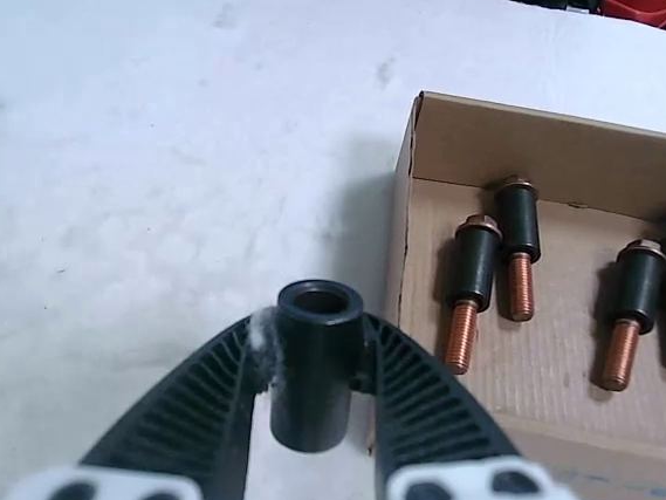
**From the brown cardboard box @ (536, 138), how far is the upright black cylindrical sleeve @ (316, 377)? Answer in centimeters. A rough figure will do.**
17 centimeters

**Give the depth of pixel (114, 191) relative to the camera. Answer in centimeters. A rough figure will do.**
26 centimeters

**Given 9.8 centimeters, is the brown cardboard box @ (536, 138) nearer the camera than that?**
no

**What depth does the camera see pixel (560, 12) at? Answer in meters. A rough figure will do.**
0.43 meters

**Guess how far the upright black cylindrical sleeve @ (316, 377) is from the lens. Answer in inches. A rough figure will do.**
5 inches

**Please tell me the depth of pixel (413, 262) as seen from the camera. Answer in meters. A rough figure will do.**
0.24 meters

